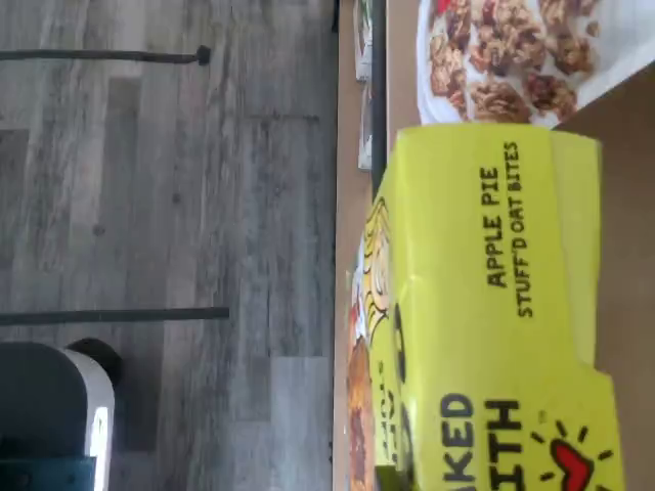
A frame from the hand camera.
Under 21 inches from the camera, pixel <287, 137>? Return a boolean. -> False
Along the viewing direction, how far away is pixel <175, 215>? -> 41 inches
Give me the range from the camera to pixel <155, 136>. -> 42 inches
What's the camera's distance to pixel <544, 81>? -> 9 inches
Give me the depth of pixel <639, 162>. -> 12 inches
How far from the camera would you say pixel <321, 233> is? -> 41 inches
